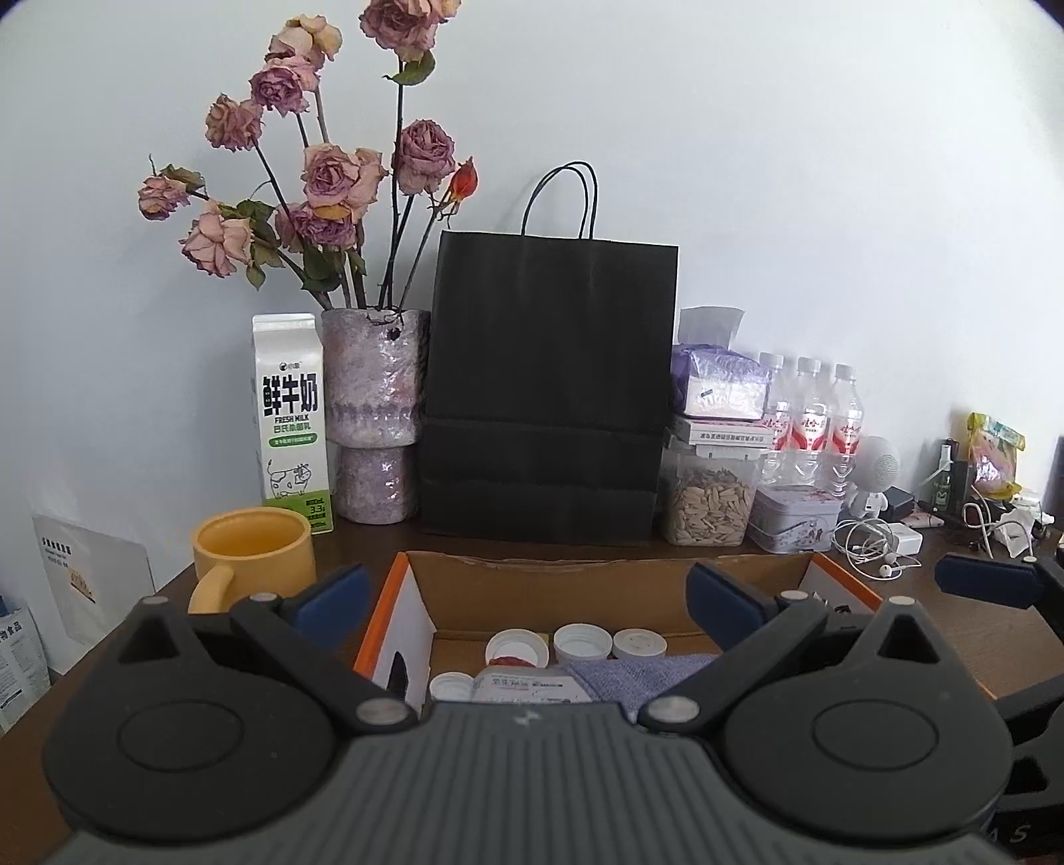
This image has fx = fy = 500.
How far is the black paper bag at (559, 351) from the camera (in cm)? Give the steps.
Physical size ≈ 24.5 cm
Edges: (431, 340), (669, 362)
Size in pixels = √((669 − 431)² + (362 − 340)²) = 239 px
Distance from the camera = focal length × physical size / size in pixels = 500 × 24.5 / 239 = 51.3 cm
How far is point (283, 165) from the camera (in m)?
0.539
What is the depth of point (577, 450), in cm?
51.6
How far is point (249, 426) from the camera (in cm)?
62.5
